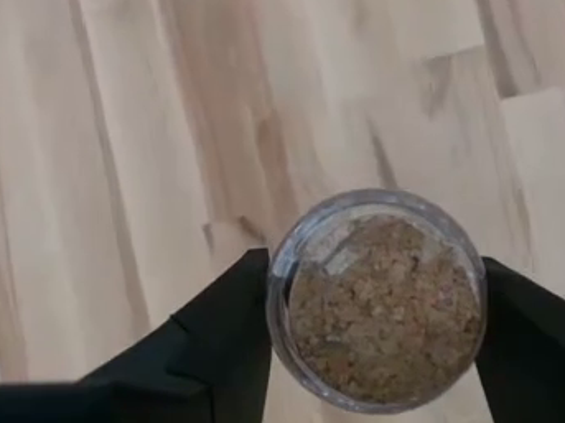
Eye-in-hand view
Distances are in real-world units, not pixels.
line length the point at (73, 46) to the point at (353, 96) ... 172 mm.
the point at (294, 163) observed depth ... 301 mm.
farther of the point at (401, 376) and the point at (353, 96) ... The point at (353, 96).
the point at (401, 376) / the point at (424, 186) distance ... 212 mm.
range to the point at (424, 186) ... 285 mm.
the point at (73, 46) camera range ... 327 mm.
